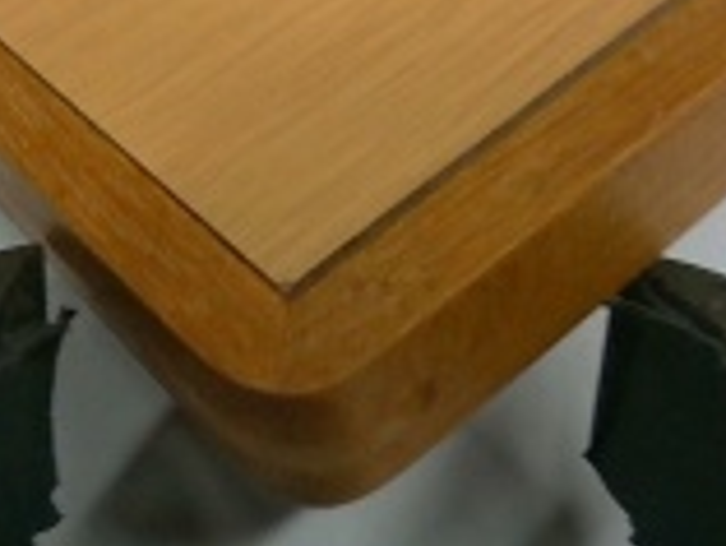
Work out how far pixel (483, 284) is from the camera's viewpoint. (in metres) 0.075
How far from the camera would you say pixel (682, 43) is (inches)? 3.3
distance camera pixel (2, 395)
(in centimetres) 7.4
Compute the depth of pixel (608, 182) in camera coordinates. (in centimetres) 7.9
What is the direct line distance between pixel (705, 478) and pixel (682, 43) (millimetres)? 34
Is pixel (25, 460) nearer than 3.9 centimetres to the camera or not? no
